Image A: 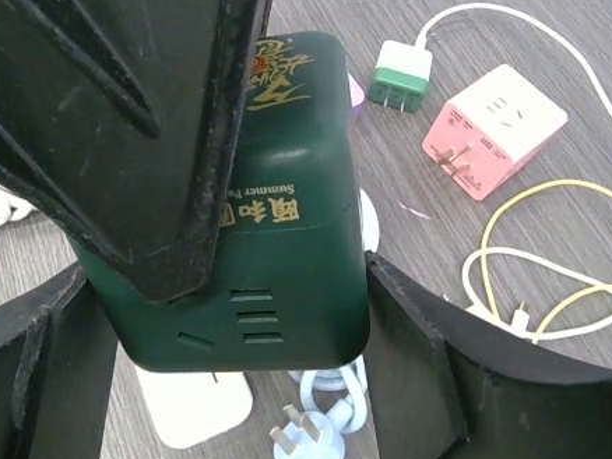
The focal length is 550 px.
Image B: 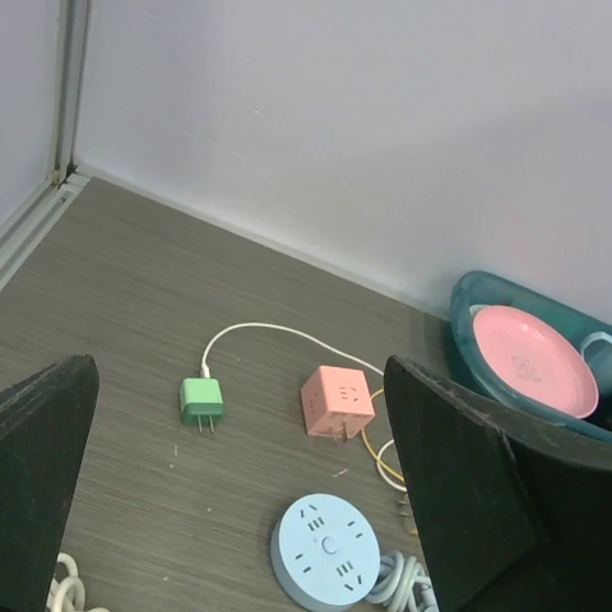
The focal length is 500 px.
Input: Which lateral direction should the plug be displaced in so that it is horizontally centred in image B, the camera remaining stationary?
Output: right
